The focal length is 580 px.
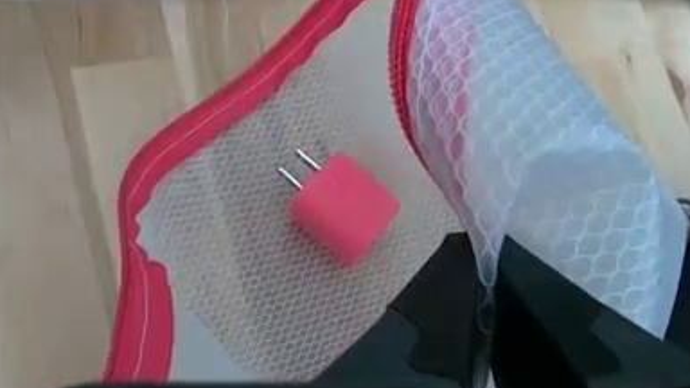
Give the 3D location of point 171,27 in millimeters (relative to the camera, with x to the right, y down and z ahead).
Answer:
(-83, -81, 288)

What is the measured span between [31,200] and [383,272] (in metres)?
0.157

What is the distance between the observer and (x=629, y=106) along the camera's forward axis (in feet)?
1.171

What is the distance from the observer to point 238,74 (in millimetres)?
292

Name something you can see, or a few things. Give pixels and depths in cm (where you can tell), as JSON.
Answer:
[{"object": "mesh pouch", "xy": [378, 167]}, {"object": "small pink plug", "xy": [340, 207], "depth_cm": 28.3}]

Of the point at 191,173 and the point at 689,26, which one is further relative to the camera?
the point at 689,26

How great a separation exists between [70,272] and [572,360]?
23.9 cm

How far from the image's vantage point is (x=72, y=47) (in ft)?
0.899

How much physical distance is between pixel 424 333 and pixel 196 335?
0.215m

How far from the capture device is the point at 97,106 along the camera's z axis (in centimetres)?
27.2

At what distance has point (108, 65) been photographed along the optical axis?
0.908 ft

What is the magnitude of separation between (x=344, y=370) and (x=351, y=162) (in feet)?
0.768

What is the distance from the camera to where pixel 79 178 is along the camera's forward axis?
265 mm

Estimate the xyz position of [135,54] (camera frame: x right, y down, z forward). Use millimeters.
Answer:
(-97, -66, 281)

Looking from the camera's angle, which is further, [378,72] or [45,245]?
[378,72]

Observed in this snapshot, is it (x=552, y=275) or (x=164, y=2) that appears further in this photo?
(x=164, y=2)

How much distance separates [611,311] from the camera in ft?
0.230

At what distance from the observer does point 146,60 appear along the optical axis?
0.923 ft
